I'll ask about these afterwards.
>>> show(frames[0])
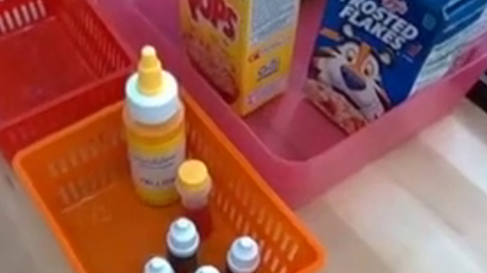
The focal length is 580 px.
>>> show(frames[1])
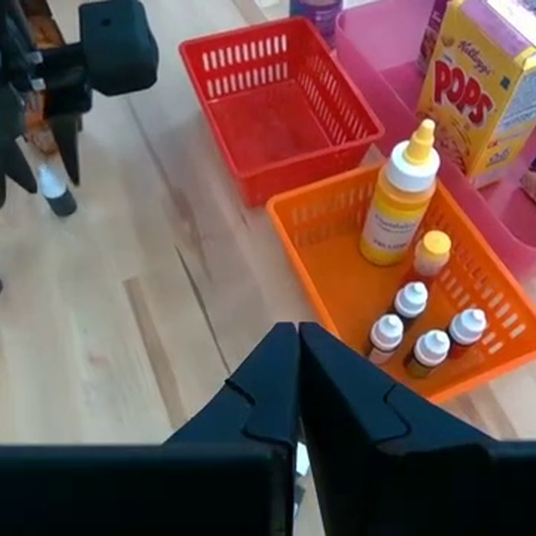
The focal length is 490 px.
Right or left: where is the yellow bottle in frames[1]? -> right
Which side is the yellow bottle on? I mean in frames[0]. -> left
